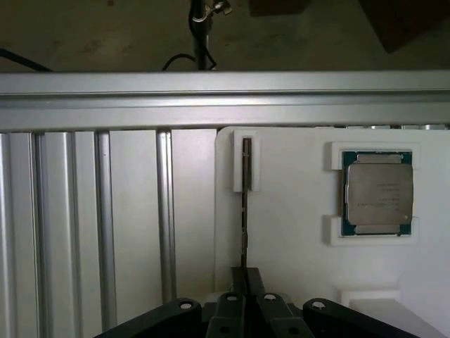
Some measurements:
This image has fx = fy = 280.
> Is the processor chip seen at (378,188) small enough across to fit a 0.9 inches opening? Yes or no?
No
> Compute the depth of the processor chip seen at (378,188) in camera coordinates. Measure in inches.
6.6
